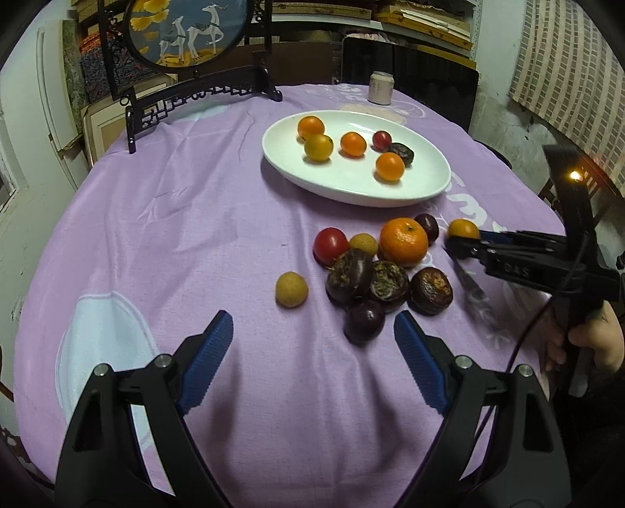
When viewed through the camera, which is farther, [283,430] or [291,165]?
[291,165]

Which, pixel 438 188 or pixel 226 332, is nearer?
pixel 226 332

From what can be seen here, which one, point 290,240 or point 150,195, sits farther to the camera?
point 150,195

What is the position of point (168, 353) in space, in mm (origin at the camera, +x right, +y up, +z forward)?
(-105, -76, 139)

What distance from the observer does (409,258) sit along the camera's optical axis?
0.627 ft

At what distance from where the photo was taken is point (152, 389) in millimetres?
54

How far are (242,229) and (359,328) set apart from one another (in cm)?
14.2

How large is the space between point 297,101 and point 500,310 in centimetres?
57.8

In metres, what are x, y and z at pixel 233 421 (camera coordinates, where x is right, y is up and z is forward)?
(-0.050, -0.110, 0.117)

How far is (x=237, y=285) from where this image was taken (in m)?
0.184

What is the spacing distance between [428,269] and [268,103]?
537mm

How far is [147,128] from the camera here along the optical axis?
16.44 inches

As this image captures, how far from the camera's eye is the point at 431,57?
0.950m

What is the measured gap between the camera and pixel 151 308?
0.158 m

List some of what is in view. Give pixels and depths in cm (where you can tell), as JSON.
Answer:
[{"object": "small dark fruit", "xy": [364, 323], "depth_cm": 14.9}, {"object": "white oval plate", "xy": [434, 187]}, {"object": "red tomato", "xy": [330, 245], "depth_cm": 19.2}, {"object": "big tangerine", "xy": [403, 241], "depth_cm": 19.0}, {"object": "lone yellow fruit", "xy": [291, 289], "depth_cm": 16.8}, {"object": "smooth orange fruit", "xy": [462, 229], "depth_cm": 20.5}]

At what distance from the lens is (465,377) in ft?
0.197

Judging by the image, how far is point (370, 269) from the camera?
16.7cm

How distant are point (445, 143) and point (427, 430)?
0.472 metres
